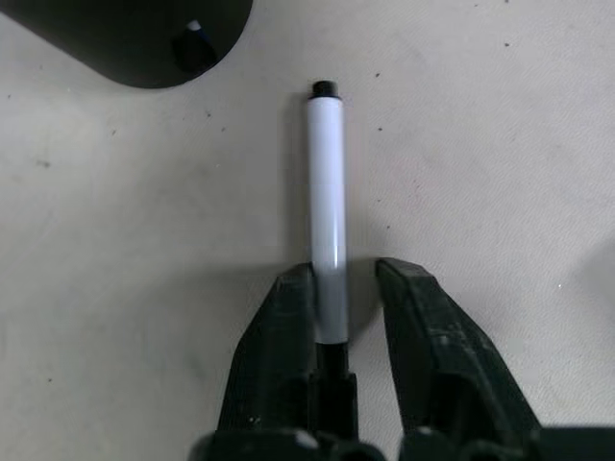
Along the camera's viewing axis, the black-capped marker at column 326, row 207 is ten centimetres out.
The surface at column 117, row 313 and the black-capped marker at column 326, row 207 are seven centimetres apart.
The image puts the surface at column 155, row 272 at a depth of eleven centimetres.
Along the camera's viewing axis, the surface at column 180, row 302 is eleven centimetres out.
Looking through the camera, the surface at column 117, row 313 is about eleven centimetres away.
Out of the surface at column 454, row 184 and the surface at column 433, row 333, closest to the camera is the surface at column 433, row 333.
